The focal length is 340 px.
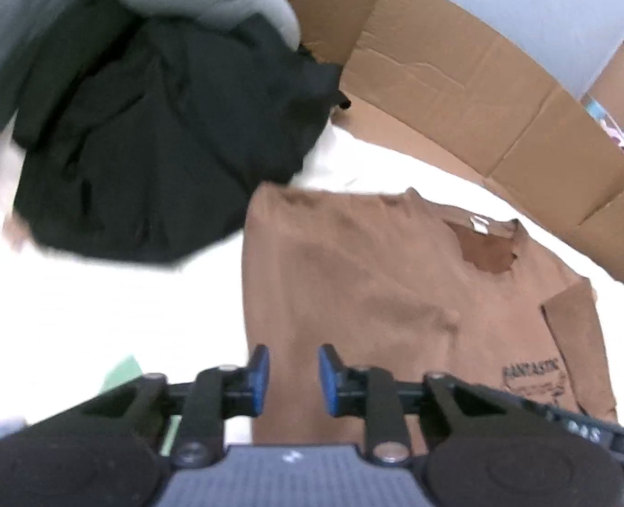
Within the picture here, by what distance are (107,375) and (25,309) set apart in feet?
0.26

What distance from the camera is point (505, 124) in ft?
1.50

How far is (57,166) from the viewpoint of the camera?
21.9 cm

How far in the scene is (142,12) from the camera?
24.1cm

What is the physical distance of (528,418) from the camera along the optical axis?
62 millimetres

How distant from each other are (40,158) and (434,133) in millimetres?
549

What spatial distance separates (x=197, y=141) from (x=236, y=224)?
2.92 inches

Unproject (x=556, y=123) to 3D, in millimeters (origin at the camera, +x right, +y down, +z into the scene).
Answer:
(391, -211, 410)

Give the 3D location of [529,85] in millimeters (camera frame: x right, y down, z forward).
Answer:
(334, -259, 394)

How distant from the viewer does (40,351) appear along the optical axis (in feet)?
0.53

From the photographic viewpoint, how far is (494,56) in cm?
39.0

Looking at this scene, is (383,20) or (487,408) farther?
(383,20)

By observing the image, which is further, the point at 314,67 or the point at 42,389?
the point at 314,67

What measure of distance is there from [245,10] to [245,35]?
0.03 metres

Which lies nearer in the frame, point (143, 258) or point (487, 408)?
point (487, 408)

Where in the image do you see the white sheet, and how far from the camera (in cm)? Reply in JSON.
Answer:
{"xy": [67, 316], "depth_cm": 18.0}

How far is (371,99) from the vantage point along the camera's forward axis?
0.53 m

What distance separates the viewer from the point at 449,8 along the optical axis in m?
0.37
